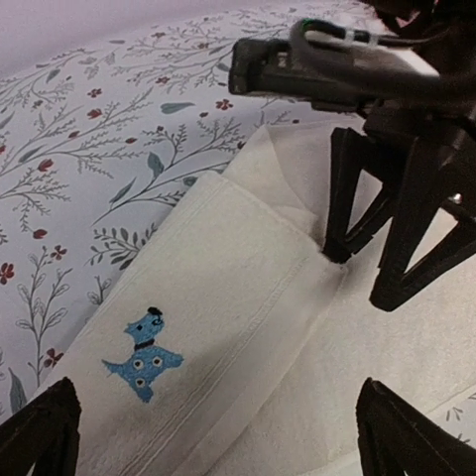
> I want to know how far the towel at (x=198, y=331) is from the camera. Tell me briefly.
The depth at the towel at (x=198, y=331) is 0.174 m.
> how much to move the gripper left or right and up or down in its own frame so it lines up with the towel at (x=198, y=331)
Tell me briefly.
You'd move 0.010 m left and 0.035 m down.
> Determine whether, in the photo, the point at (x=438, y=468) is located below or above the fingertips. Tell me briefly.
The point at (x=438, y=468) appears below the fingertips in the photo.
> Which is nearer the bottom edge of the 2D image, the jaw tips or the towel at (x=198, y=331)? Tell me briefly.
The jaw tips are closer to the bottom edge than the towel at (x=198, y=331).
